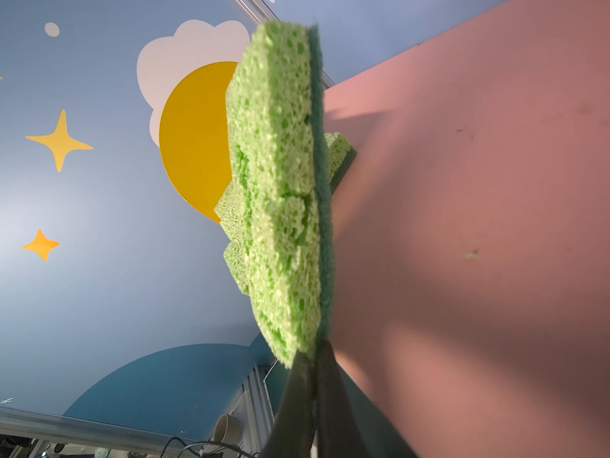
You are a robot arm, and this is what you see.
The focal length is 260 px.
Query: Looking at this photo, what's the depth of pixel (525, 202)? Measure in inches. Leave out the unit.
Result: 3.2
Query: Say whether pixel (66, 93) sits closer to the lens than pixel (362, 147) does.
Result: No.
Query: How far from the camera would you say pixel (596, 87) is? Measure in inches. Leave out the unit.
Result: 3.1
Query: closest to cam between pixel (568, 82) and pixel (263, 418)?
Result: pixel (568, 82)
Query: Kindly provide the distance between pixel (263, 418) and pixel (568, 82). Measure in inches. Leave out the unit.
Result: 33.0
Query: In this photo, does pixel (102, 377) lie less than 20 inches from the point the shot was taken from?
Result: No.
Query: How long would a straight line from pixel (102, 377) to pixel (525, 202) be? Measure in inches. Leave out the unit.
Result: 36.3
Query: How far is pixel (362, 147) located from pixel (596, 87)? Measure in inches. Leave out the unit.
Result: 4.4
